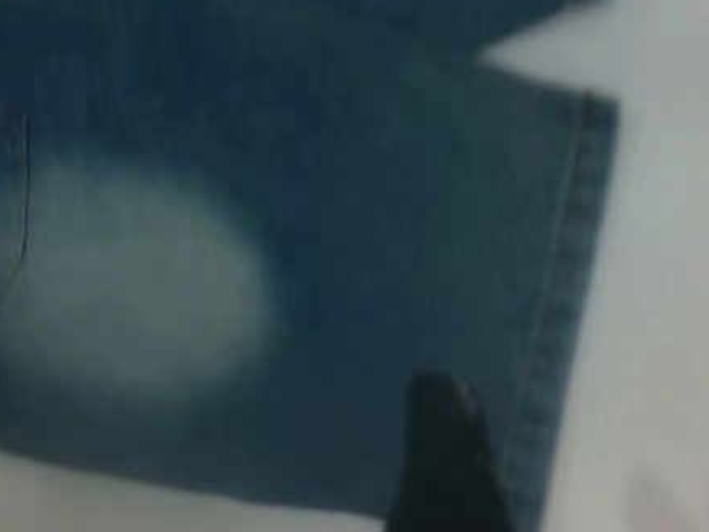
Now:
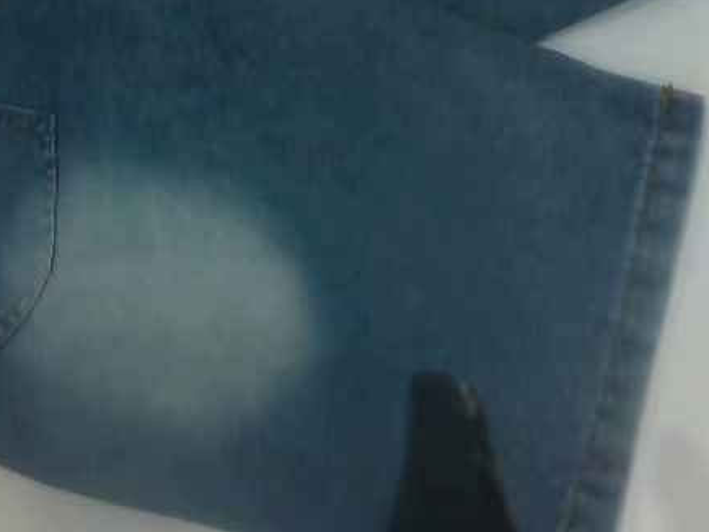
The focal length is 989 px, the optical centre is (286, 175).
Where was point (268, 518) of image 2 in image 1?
[227, 483]
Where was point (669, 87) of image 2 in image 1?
[588, 92]
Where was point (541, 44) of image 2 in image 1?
[479, 57]
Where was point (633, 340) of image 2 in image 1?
[558, 311]
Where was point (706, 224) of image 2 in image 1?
[620, 210]
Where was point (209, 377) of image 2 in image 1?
[173, 355]
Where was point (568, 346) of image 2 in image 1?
[501, 318]
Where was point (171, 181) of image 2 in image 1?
[139, 176]
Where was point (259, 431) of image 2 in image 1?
[220, 403]
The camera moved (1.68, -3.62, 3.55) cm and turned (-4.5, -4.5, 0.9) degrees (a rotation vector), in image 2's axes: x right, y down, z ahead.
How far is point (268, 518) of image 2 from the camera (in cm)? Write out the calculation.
In image 1: (227, 483)
Lens distortion: small
Without the rotation = (227, 483) rotated by (4.5, 4.5, -0.9) degrees = (309, 400)
Parallax in y = 400 - 518 = -118 px
Pixels from centre = 400 - 175 = 225 px
Depth = (focal length * move down - pixels from centre * move ahead) / parallax = (989 * (-3.62) - 225 * 3.55) / (-118) = (-3580.18 - 798.75) / (-118) = -4378.93 / (-118) = 37.1 cm
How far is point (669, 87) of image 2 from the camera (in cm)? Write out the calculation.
In image 1: (588, 92)
Lens distortion: small
Without the rotation = (588, 92) rotated by (4.5, 4.5, -0.9) degrees = (677, 4)
Parallax in y = 4 - 87 = -83 px
Pixels from centre = 4 - 175 = -171 px
Depth = (focal length * move down - pixels from centre * move ahead) / parallax = (989 * (-3.62) - (-171) * 3.55) / (-83) = (-3580.18 - (-607.05)) / (-83) = -2973.13 / (-83) = 35.8 cm
